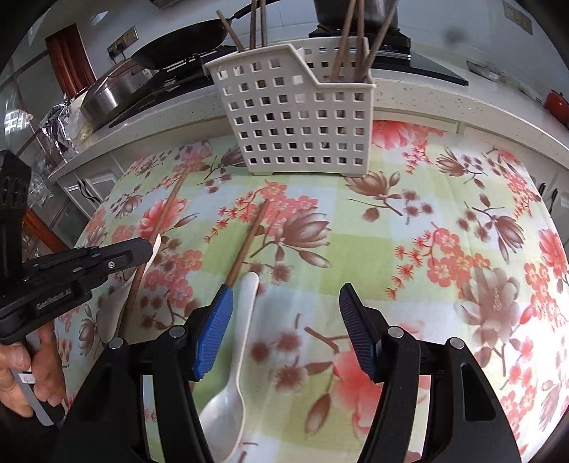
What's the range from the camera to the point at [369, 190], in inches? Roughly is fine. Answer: Roughly 8 inches from the viewpoint.
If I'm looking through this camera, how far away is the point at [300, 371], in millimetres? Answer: Its depth is about 127 millimetres.
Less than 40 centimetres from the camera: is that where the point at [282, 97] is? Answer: yes
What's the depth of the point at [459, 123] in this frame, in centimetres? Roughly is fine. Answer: 20 centimetres, roughly.
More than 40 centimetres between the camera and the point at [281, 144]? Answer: no
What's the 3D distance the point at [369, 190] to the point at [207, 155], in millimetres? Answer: It comes to 254 millimetres.
